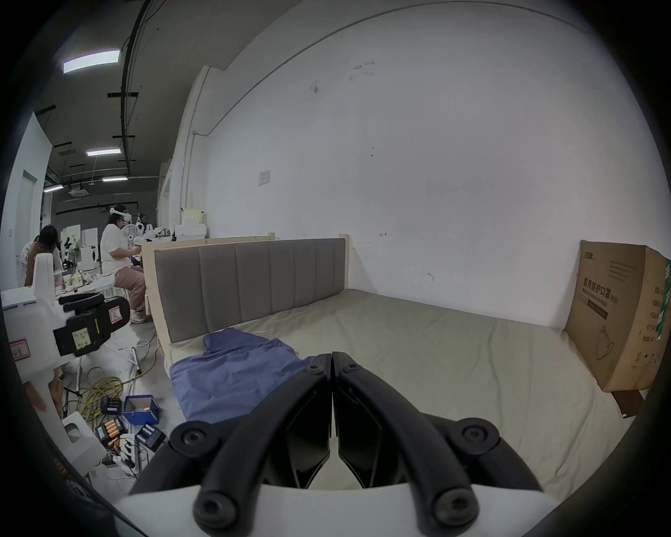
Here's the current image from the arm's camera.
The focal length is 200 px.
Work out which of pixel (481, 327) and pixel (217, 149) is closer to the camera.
Pixel (481, 327)
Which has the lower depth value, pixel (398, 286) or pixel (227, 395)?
Pixel (227, 395)
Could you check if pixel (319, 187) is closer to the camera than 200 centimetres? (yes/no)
Yes
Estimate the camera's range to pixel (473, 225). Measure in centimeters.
89.9 centimetres
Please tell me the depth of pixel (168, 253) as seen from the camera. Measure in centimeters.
53.7 centimetres
